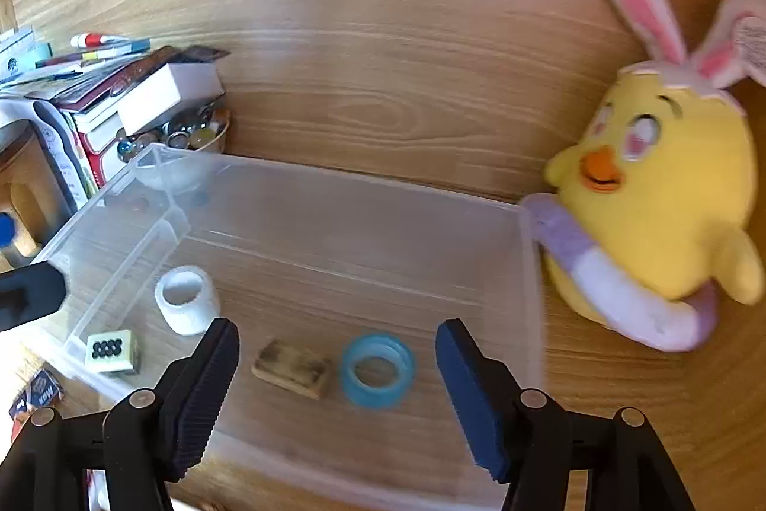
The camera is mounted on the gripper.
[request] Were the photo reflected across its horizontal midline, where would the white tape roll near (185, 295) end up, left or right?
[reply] left
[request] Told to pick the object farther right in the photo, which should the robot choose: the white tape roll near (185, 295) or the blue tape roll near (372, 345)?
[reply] the blue tape roll
